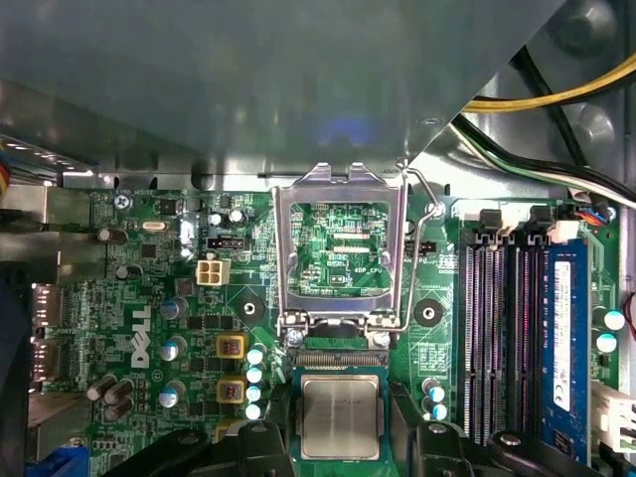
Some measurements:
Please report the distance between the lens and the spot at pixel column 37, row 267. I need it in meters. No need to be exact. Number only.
0.14
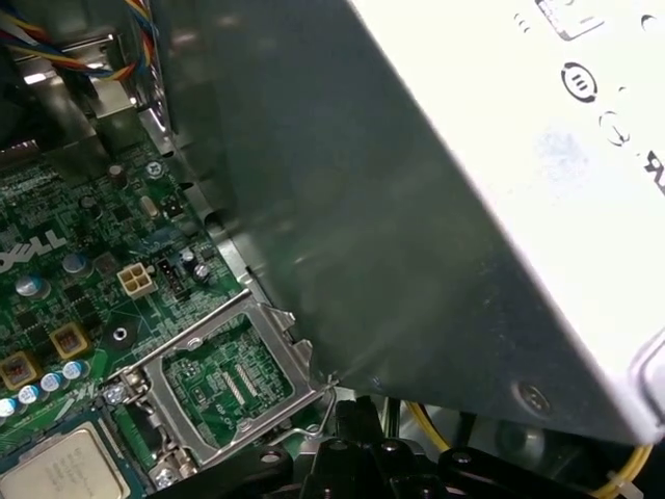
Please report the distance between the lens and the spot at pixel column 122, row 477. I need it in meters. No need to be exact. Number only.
0.15
